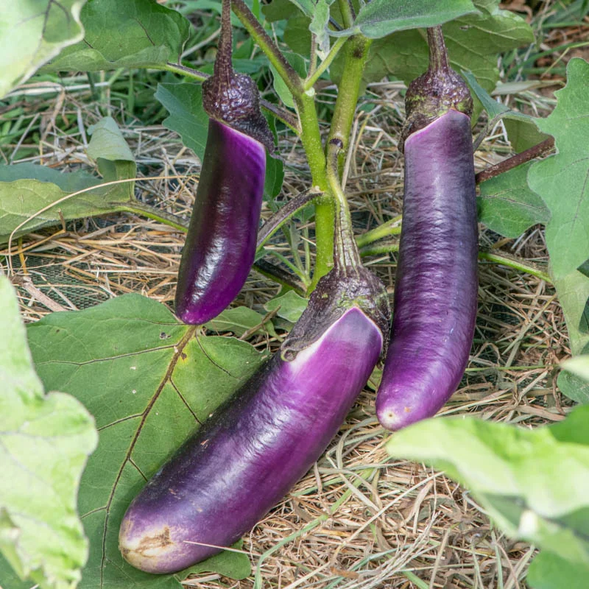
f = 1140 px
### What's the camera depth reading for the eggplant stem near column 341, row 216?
approximately 66.0 centimeters

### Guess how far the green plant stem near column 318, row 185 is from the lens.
approximately 70.8 centimeters

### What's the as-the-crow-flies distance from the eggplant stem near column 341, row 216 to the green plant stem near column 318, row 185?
approximately 5.4 centimeters

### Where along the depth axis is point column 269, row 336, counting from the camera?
approximately 79.9 centimeters

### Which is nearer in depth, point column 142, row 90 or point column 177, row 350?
point column 177, row 350

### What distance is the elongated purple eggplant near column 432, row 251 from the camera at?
approximately 65.4 centimeters

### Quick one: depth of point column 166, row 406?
approximately 70.5 centimeters

